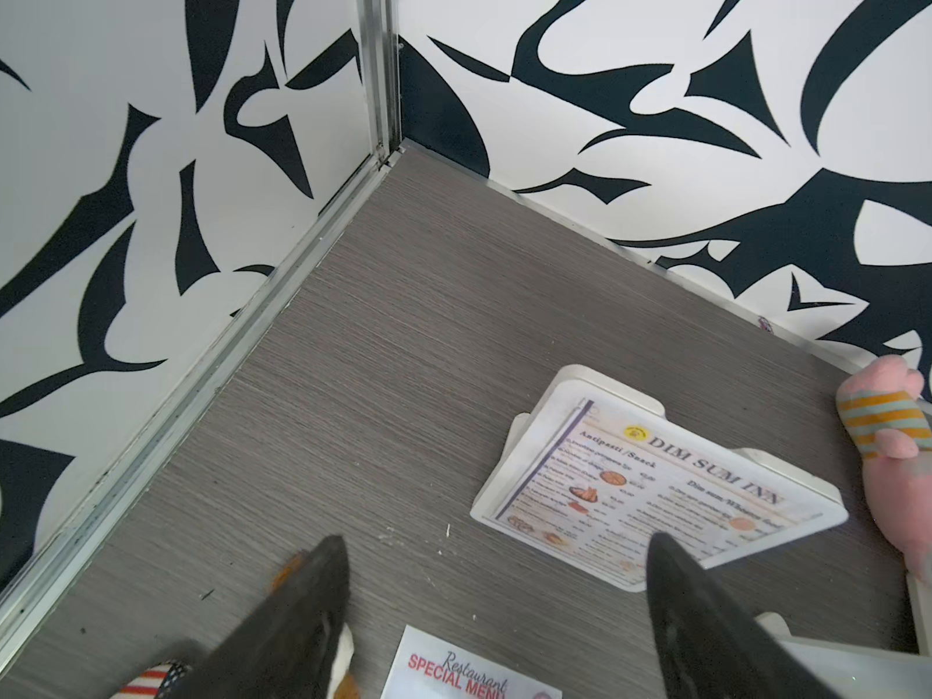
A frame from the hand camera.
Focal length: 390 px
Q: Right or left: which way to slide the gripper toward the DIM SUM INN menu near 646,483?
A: right
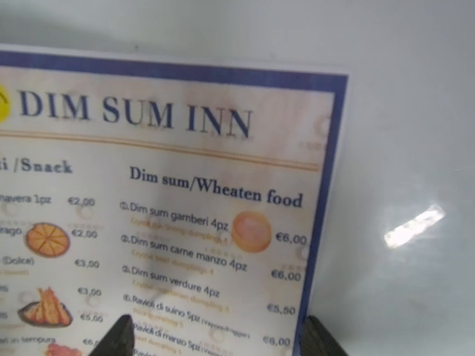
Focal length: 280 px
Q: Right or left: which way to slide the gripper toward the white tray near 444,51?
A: right
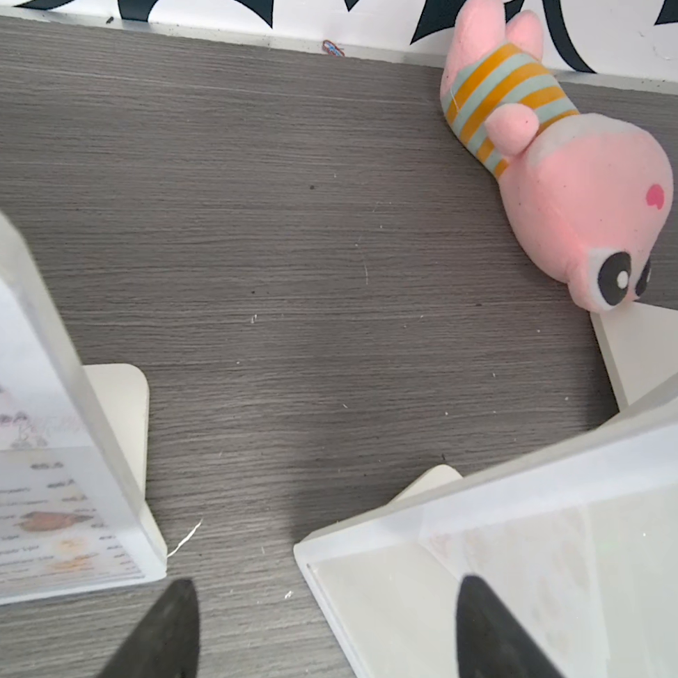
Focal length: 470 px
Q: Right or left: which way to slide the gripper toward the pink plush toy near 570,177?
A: right
